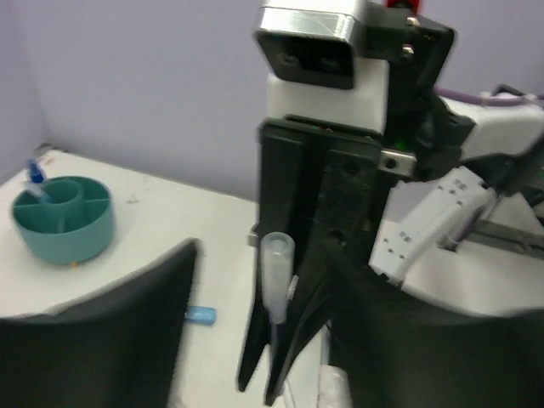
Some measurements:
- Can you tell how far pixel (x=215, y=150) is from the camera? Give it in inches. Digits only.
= 30.9
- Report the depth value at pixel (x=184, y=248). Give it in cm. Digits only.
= 12.7
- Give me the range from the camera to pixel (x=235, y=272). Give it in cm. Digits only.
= 64.0
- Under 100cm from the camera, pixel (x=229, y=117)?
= yes
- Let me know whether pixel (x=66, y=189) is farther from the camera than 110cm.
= no
